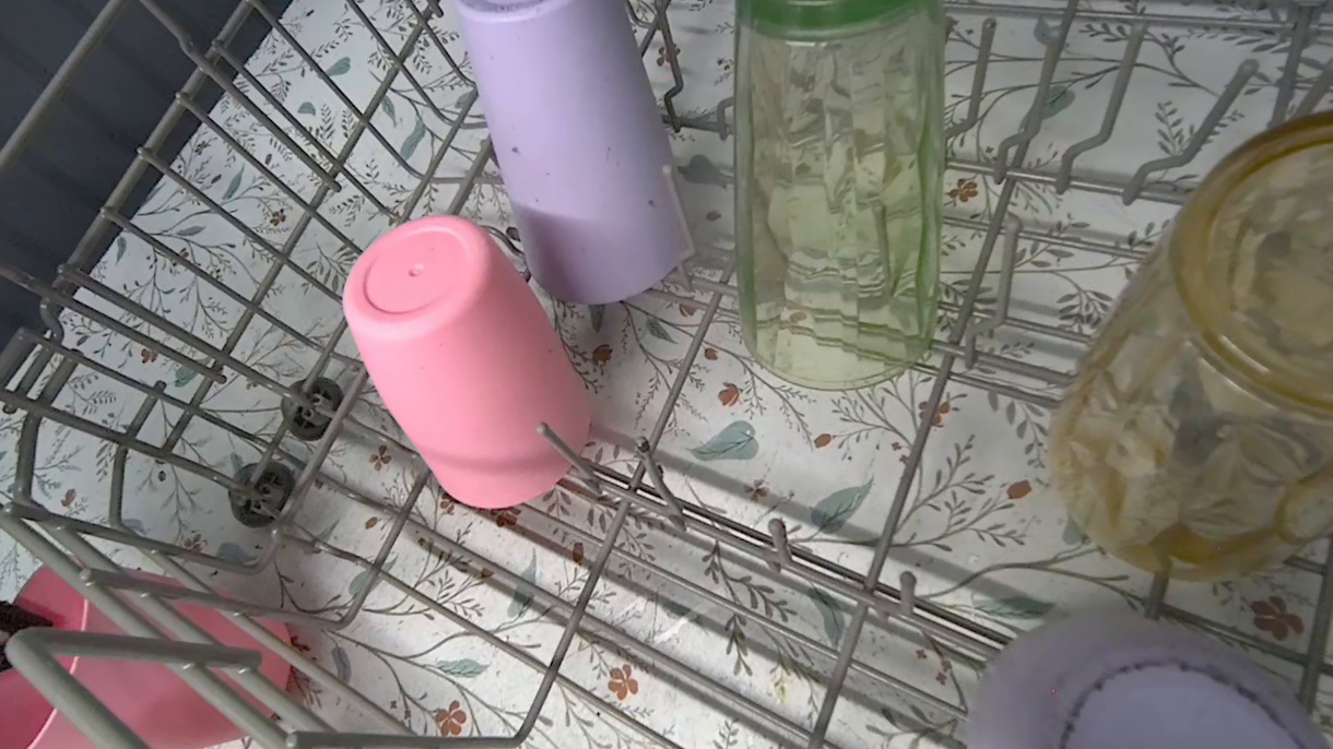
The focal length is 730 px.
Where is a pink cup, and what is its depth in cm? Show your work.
Position in the image: (462, 352)
Opposite edges: (384, 236), (551, 487)
Apparent span = sqrt((551 - 384)^2 + (487 - 236)^2) = 301 px
True span ≈ 11.6 cm
Depth = focal length * true span / apparent span = 730 * 11.6 / 301 = 28.1 cm
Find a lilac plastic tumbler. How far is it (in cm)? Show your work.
Position in the image: (579, 133)
Opposite edges: (493, 142), (651, 94)
Apparent span = sqrt((651 - 493)^2 + (142 - 94)^2) = 165 px
True span ≈ 6.5 cm
Depth = focal length * true span / apparent span = 730 * 6.5 / 165 = 28.8 cm
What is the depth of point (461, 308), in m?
0.255
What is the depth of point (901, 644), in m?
0.299
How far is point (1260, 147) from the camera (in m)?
0.146
